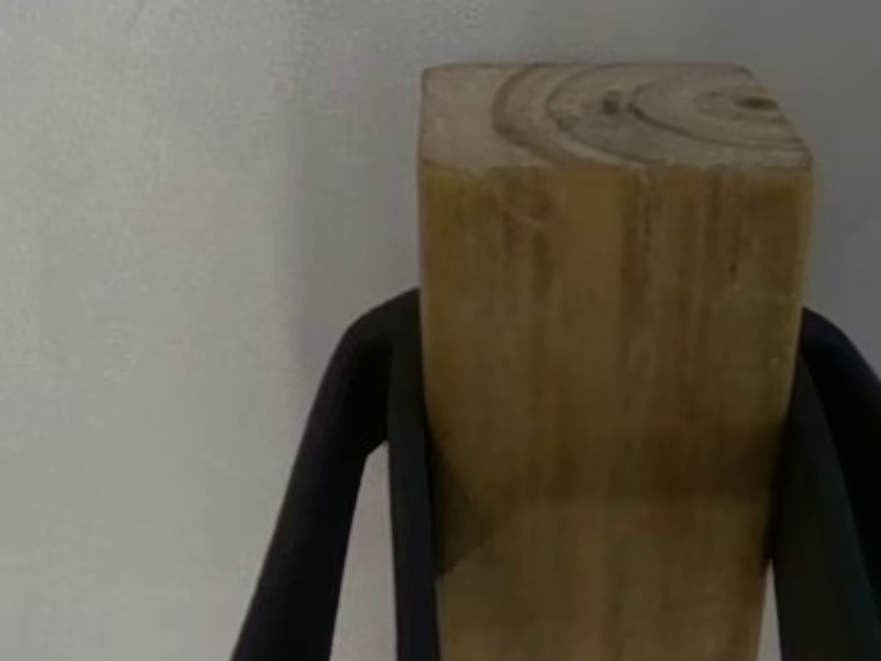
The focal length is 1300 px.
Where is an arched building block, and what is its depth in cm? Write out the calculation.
Pixel: (609, 415)
Endpoints: (429, 419), (783, 419)
Apparent size = 783 - 429 = 354 px
Actual size ≈ 2.8 cm
Distance = focal length * actual size / apparent size = 1300 * 2.8 / 354 = 10.3 cm
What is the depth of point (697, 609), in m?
0.11
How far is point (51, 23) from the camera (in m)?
0.13
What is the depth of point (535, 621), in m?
0.11
